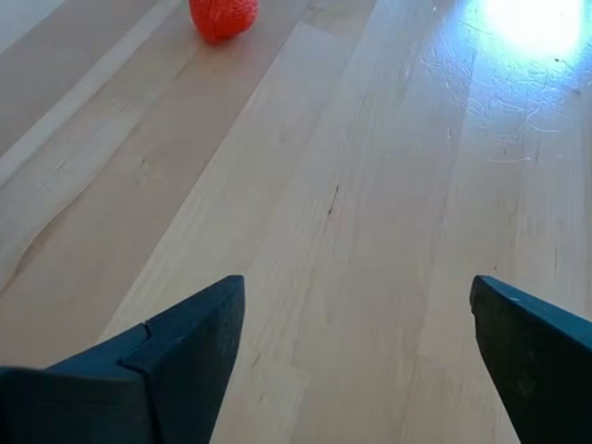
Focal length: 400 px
Input: What depth does the camera see the spot at pixel (337, 180) at?
Output: Approx. 24.0 centimeters
Input: Estimate the distance between the camera and the spot at pixel (186, 243).
Output: Approx. 20.3 centimeters
Input: camera to the spot at pixel (212, 421) distance pls
Output: Approx. 8.8 centimeters
